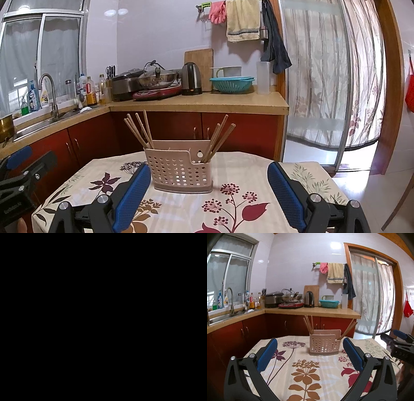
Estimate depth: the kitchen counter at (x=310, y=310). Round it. ~33 in
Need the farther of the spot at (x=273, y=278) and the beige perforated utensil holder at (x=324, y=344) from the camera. the spot at (x=273, y=278)
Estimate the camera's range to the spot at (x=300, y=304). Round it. ~42 in
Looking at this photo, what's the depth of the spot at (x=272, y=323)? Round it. ~37 in
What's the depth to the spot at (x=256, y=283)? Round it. ~48 in
